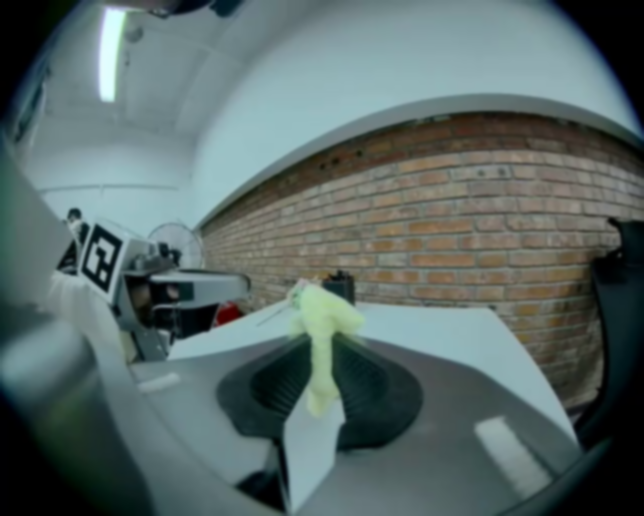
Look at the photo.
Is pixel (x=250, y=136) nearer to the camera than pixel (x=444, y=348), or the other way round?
pixel (x=444, y=348)
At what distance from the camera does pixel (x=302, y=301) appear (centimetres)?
~11.3 cm
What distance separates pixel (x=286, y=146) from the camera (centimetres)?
~64.4 cm
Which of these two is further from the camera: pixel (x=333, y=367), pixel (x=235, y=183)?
pixel (x=235, y=183)
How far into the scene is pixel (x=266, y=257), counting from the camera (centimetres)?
~103.7 cm
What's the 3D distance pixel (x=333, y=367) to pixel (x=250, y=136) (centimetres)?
~124.8 cm
